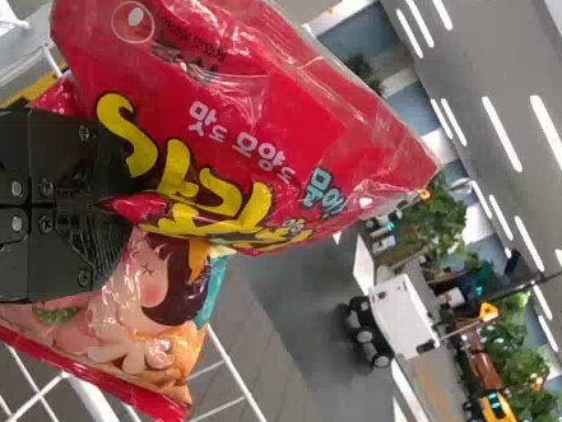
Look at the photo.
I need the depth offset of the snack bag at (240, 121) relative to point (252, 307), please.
-90.7 cm

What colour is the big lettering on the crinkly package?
The big lettering is yellow.

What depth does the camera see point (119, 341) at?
21.6 cm

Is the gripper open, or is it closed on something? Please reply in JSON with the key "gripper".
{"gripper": "closed"}

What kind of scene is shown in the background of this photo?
The background shows a street scene with a grey road, white lane markings, trees and vehicles.

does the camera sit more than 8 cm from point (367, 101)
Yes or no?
yes

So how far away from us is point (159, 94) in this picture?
17.2 cm

